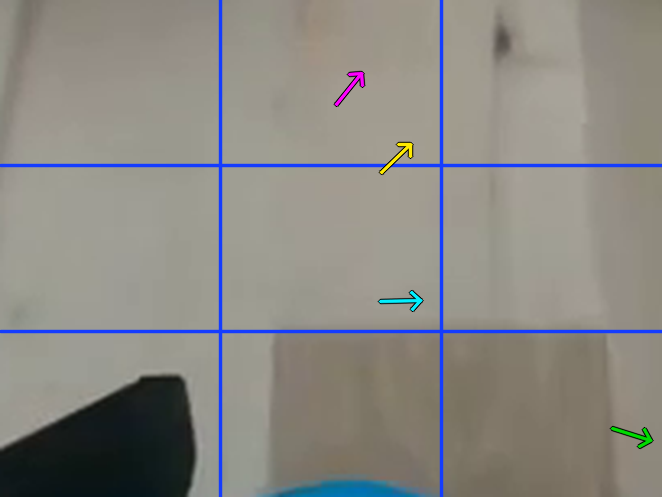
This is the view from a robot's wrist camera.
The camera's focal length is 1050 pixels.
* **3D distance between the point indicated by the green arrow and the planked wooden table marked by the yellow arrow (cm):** 6
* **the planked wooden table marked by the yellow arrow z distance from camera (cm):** 16
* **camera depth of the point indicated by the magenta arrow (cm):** 17
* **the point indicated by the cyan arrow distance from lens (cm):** 15
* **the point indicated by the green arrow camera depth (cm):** 14
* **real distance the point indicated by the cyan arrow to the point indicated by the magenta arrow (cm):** 4
